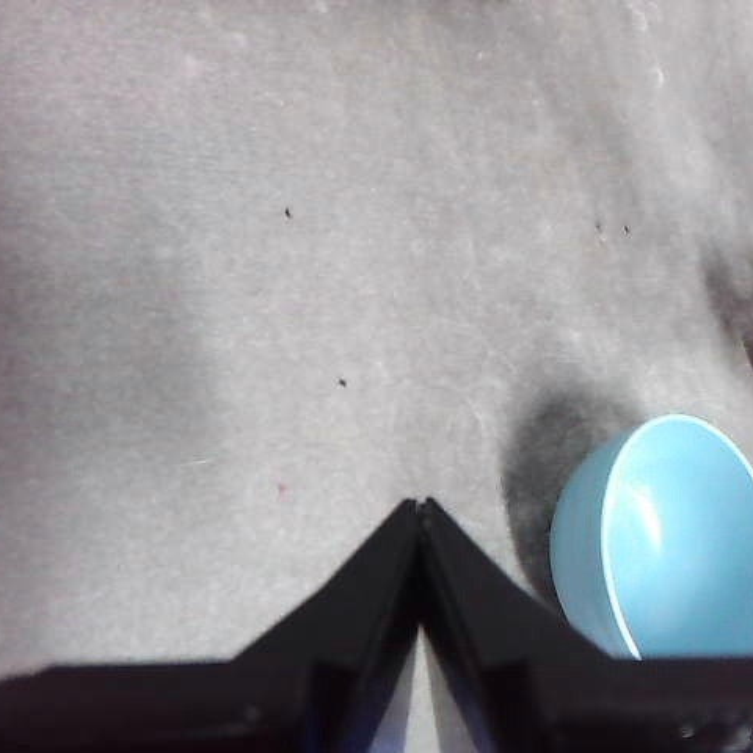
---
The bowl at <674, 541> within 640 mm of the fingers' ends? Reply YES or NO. YES.
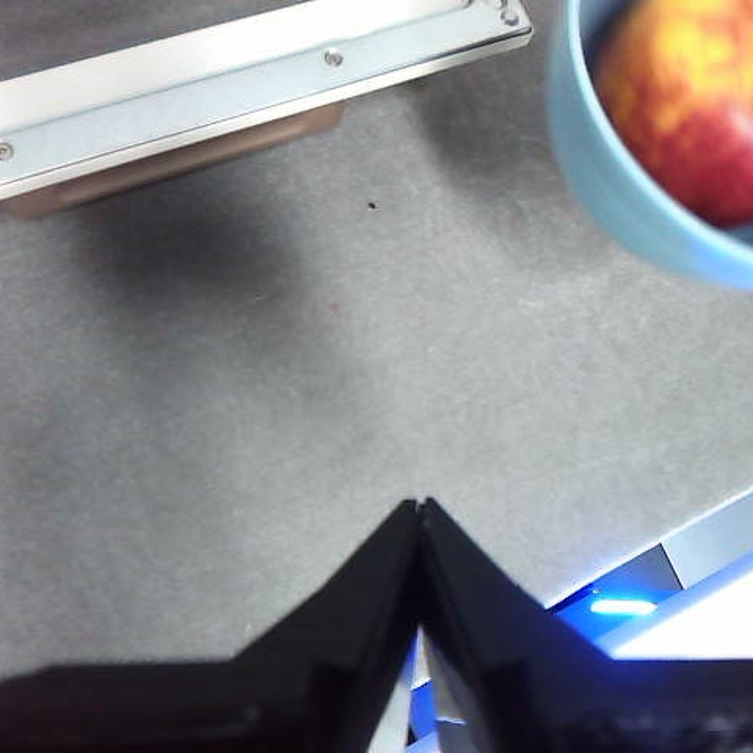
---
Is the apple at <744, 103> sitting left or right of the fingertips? Right.
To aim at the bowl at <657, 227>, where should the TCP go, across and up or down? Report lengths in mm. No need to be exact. Right: 76 mm, then up: 36 mm.
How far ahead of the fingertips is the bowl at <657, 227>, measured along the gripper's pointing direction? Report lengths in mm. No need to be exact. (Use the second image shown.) 127 mm.
